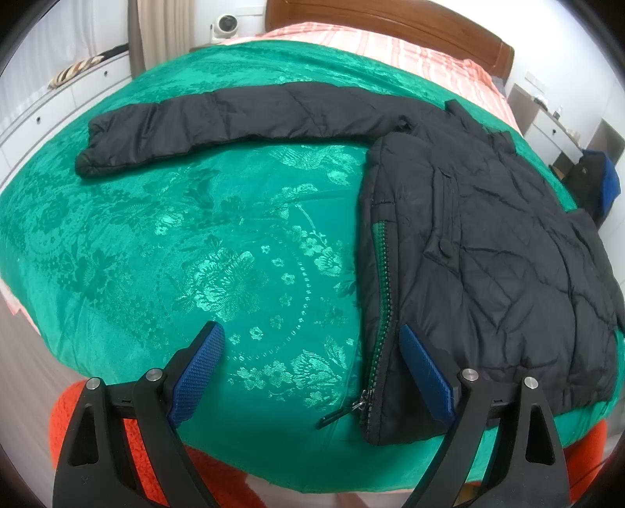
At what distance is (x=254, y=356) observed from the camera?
0.405 feet

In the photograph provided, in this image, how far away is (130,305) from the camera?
124mm

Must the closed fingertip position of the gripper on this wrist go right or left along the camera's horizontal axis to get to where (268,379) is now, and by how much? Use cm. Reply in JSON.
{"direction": "left", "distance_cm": 2.2}

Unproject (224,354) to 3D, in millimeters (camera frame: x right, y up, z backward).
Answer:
(-47, -52, -121)

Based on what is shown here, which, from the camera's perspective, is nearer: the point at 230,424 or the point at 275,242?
the point at 230,424

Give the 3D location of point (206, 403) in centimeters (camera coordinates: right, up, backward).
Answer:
(-5.5, -7.6, -10.5)

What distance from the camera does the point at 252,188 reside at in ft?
0.623

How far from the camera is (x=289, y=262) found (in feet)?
0.519

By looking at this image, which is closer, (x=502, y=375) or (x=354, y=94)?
(x=502, y=375)

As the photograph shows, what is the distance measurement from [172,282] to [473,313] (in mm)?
193

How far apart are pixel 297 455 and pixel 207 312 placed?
0.317ft

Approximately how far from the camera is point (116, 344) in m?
0.109

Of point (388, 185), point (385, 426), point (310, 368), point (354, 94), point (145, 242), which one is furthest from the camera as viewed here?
point (354, 94)

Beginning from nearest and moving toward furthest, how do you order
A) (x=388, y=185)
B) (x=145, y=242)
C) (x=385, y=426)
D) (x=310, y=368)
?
(x=385, y=426) → (x=310, y=368) → (x=145, y=242) → (x=388, y=185)

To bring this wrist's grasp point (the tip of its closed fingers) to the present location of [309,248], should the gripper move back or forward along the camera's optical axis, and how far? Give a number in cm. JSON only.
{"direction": "forward", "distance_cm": 3.5}

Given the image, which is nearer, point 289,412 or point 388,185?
point 289,412

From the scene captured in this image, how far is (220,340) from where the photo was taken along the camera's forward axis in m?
0.113

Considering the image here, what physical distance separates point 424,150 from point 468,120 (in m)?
0.325

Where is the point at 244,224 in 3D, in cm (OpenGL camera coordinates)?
(-4.7, 2.6, -17.0)

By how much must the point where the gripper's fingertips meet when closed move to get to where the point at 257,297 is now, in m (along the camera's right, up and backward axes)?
(-0.031, 0.012, -0.011)

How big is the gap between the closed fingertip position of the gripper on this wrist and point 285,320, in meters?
0.015

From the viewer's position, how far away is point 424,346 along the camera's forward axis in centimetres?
8.8

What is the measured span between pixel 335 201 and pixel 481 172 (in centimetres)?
23.7

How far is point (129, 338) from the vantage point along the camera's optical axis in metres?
0.113

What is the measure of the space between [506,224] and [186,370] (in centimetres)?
28.0

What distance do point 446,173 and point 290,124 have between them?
167 millimetres

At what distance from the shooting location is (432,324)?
11.9cm
